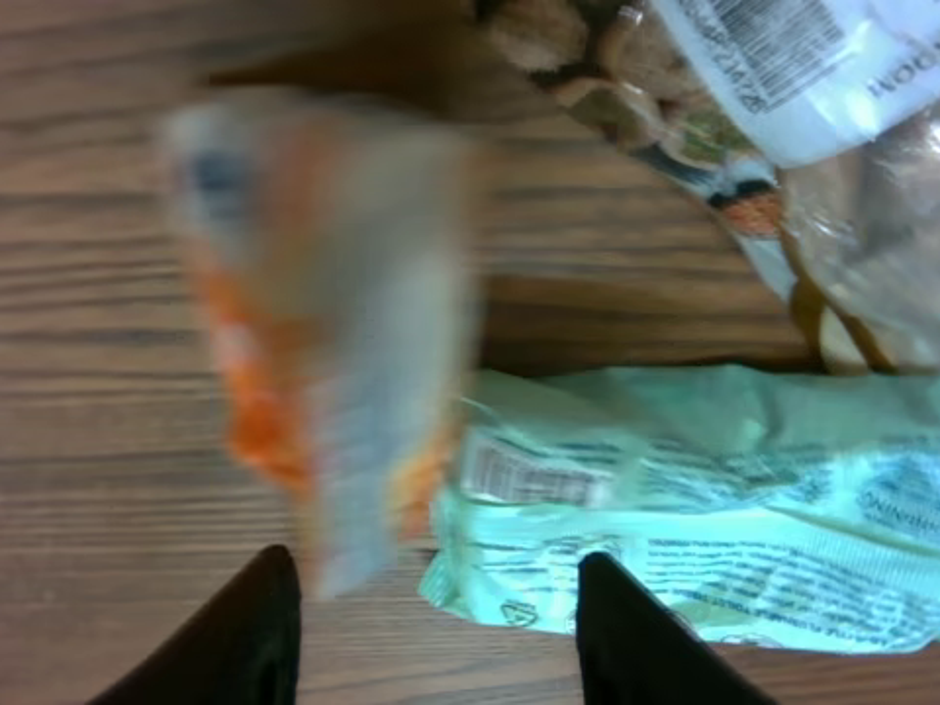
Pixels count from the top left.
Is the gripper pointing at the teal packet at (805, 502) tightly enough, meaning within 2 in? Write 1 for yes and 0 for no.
0

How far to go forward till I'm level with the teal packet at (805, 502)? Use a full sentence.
The along-axis distance from the fingertips to the teal packet at (805, 502) works out to 1.2 in.

